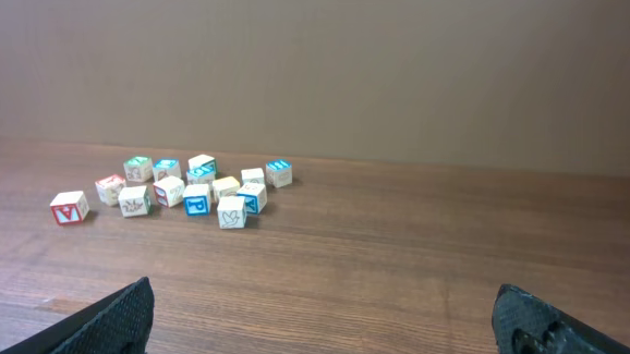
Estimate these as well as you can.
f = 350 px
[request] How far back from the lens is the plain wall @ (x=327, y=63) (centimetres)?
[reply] 56.3
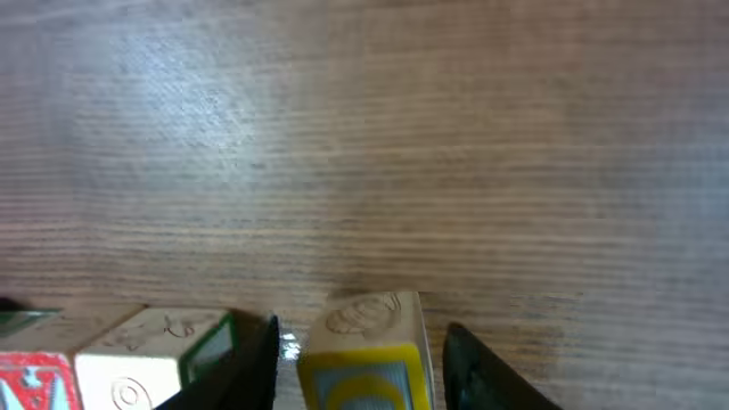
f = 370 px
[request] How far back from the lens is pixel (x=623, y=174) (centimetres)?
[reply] 9.7
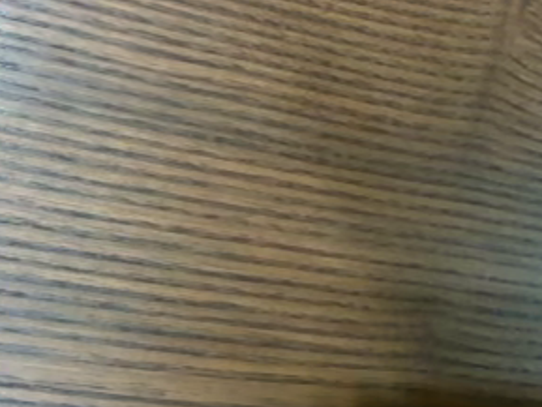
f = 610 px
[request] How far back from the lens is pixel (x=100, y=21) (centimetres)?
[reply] 9.9
